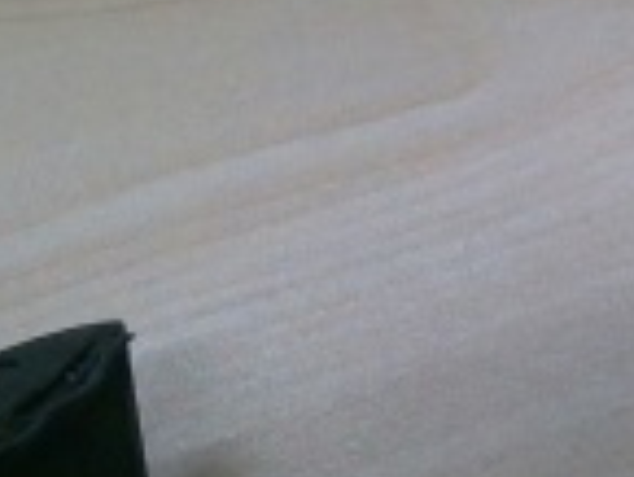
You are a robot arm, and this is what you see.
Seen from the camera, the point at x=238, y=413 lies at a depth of 10.7 centimetres.
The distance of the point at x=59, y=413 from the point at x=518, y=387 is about 4.8 centimetres.
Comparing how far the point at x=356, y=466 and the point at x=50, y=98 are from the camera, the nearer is the point at x=356, y=466.
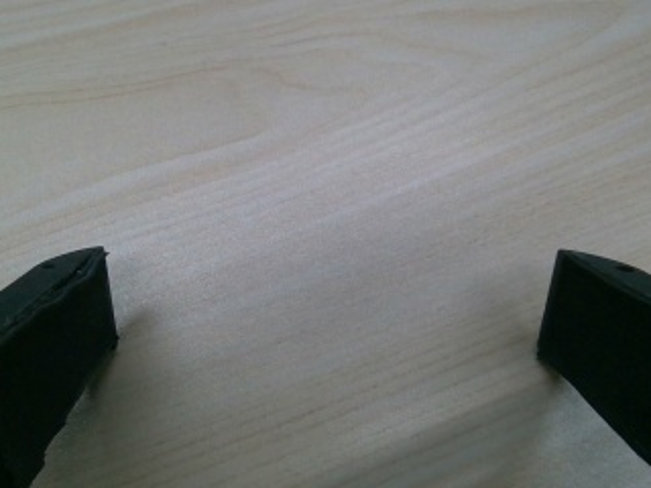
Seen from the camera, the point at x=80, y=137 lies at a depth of 11.8 centimetres.
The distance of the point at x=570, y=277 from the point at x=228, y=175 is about 8.1 centimetres.
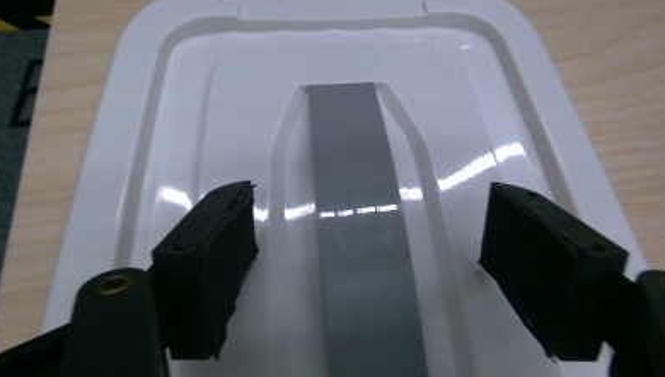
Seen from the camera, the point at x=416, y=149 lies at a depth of 13.2 centimetres.
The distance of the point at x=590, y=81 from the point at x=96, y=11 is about 22.0 centimetres.
